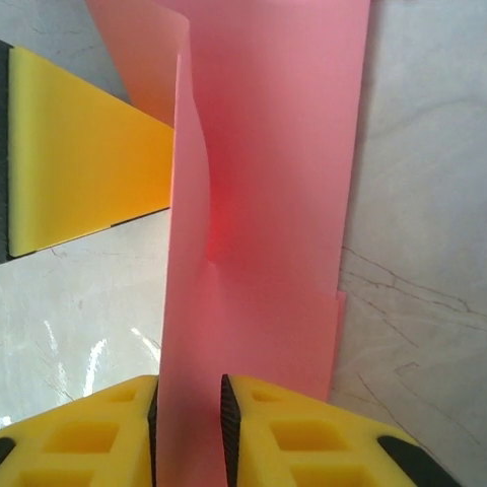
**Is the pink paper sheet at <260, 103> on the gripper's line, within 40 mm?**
Nope

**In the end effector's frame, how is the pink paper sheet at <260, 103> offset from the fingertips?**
Right 16 mm; up 61 mm; forward 33 mm

